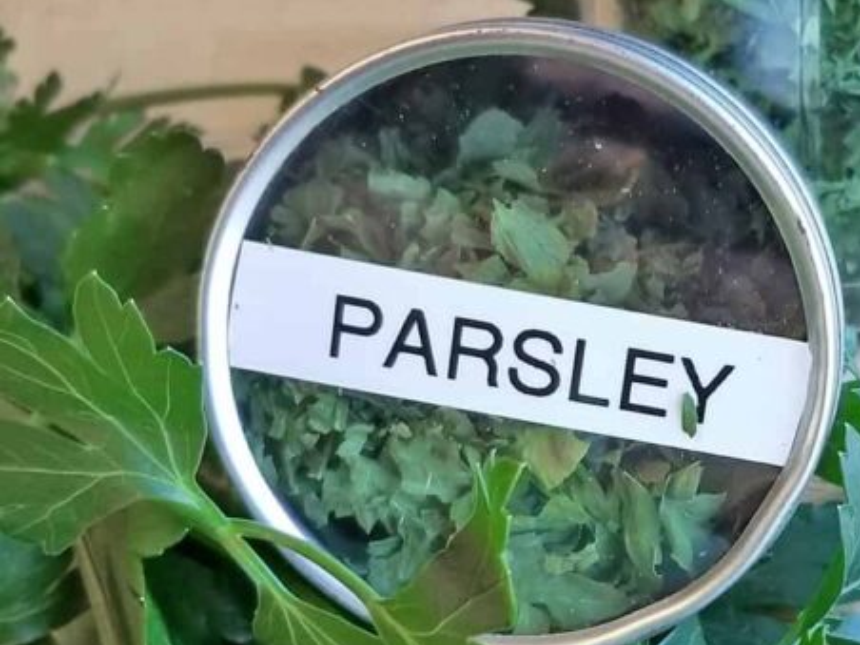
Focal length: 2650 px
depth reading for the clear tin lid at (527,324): 265 millimetres
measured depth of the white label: 265 millimetres
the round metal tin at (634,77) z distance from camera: 265 millimetres
